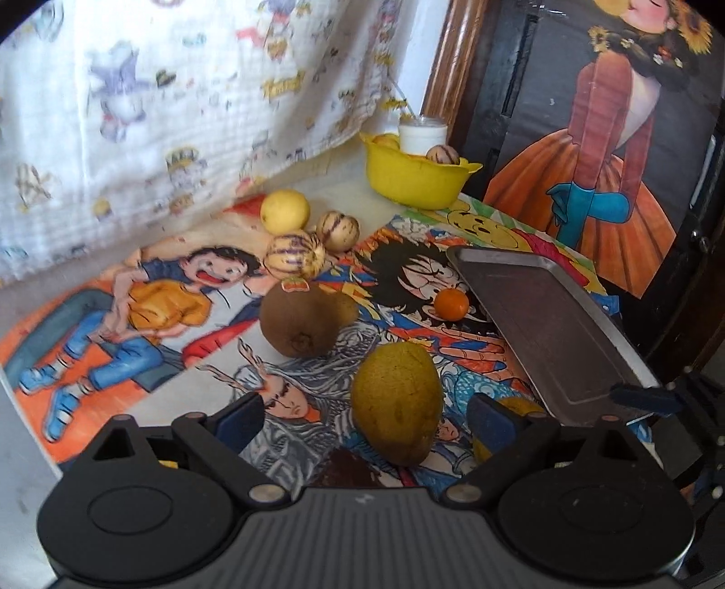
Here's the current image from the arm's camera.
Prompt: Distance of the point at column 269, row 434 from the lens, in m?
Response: Around 0.178m.

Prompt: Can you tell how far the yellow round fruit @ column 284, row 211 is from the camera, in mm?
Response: Around 355mm.

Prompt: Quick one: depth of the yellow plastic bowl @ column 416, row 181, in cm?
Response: Around 50.1cm.

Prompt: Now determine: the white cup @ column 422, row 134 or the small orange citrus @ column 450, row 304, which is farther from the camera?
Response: The white cup.

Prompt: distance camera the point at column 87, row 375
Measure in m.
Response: Around 0.163m.

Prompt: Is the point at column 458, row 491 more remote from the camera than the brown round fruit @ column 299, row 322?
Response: No.

